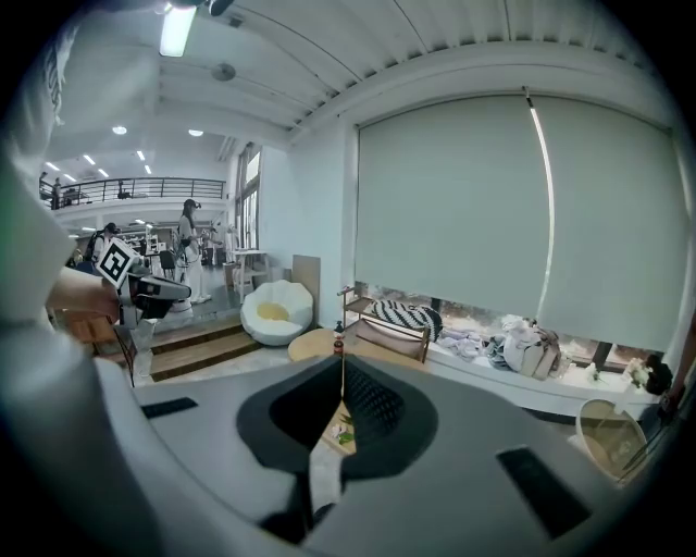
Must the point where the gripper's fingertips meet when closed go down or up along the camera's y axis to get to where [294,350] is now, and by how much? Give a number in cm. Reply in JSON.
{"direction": "down", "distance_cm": 47.7}

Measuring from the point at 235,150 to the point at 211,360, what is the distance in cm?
659.0

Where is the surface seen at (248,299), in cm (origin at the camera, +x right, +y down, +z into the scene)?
(-123.3, 31.3, 187.9)

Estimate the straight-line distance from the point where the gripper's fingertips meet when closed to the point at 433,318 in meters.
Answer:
1.104

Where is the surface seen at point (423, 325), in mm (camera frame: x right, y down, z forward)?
(486, 322, 958)

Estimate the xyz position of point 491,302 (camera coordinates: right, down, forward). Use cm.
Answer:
(111.0, 21.6, 101.7)

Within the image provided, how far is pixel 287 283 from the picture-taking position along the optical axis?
216.6 cm

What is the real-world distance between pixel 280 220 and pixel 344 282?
1.582 meters

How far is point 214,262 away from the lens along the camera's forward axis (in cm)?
461.9

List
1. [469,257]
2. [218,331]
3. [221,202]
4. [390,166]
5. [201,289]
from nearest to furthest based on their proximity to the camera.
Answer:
[469,257] → [390,166] → [218,331] → [201,289] → [221,202]

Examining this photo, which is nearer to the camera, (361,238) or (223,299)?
(361,238)

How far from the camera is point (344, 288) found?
1.811 m

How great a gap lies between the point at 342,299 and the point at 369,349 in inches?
29.70

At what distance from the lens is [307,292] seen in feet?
6.745

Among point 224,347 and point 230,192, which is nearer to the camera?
point 224,347

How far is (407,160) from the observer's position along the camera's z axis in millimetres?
1283

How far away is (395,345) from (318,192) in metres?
1.803

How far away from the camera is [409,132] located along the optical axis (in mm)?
1200

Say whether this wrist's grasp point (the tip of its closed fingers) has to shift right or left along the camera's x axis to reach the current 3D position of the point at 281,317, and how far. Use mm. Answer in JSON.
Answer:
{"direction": "left", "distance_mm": 787}

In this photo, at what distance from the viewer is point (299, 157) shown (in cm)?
197.9

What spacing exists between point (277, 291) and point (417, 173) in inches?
82.09

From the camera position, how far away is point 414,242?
138.0 centimetres

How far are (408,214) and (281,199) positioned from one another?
2017 mm

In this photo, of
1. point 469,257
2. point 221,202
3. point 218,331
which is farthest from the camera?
point 221,202

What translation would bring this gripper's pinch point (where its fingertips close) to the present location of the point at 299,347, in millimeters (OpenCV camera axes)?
(-330, 469, 994)

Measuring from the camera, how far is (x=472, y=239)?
3.483ft
